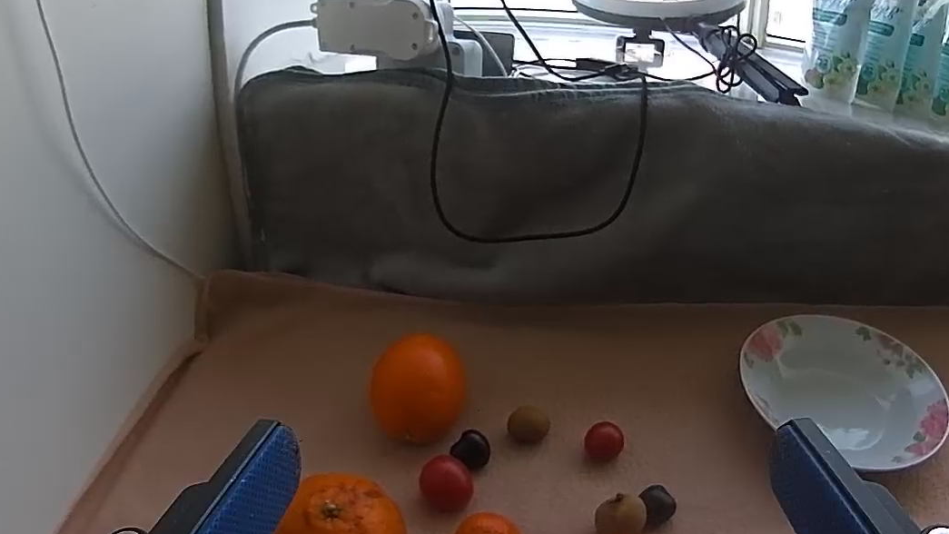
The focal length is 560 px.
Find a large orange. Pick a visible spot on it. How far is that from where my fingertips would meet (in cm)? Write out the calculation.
Where the fingertips would meet: at (534, 406), depth ≈ 13.1 cm
Large orange: at (418, 387), depth ≈ 34.0 cm
Ahead = object depth - fingertip depth = 34.0 - 13.1 = 20.9 cm
Right of the fingertips ≈ -7.4 cm
Down from the fingertips ≈ 4.4 cm
Total distance = sqrt(ahead^2 + right^2 + down^2) = sqrt(20.9^2 + (-7.4)^2 + 4.4^2) = 22.6 cm
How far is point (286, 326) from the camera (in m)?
0.448
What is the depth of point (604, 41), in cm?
108.5
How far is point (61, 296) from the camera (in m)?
0.253
